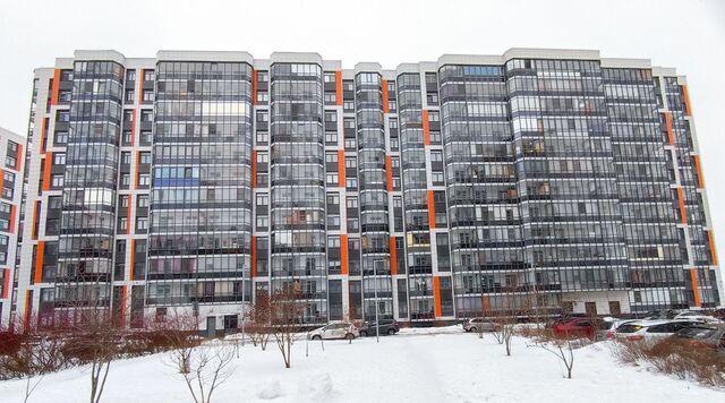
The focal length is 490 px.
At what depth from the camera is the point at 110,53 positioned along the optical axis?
7519 cm

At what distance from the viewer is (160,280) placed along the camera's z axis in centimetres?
6806

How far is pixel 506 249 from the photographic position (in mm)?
72938

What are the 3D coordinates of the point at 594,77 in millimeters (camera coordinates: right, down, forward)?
(37153, -19894, 79062)

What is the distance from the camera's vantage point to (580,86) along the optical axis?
258 ft

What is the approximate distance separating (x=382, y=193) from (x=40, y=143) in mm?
52500

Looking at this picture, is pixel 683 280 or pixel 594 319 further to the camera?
pixel 683 280

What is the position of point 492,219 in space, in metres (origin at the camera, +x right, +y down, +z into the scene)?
(19.47, 2.64, 74.00)

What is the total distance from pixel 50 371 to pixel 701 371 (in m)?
31.1

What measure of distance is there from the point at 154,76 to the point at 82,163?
1745 centimetres

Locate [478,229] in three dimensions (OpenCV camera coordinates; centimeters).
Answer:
(1725, 412, 7325)

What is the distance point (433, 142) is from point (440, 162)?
3.48 meters

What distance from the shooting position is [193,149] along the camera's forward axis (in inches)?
2886

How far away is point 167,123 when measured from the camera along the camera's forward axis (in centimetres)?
7344

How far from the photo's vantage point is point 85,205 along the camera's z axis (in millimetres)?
69812

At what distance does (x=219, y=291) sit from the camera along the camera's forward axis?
225 feet

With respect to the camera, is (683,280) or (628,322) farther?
(683,280)

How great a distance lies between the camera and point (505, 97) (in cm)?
7888

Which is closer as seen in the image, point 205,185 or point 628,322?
point 628,322

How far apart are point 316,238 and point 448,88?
31099 millimetres

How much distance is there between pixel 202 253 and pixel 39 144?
31.1 m
